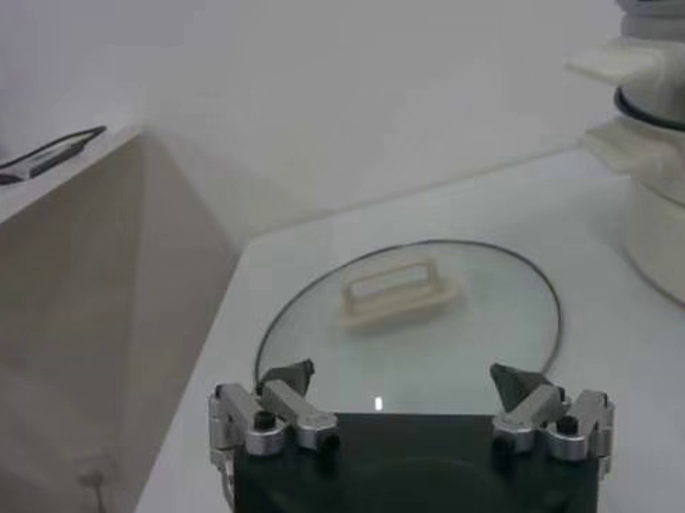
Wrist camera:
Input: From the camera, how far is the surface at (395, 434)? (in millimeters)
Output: Close to 154 millimeters.
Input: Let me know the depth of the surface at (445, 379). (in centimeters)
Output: About 34.8 centimeters from the camera.
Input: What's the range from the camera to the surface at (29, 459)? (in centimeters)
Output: 97.0 centimeters.
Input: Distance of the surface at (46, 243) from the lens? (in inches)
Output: 28.5 inches or so.
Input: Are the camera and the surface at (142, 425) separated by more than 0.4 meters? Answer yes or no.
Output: Yes.
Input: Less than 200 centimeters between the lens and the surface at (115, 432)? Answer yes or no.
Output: Yes.
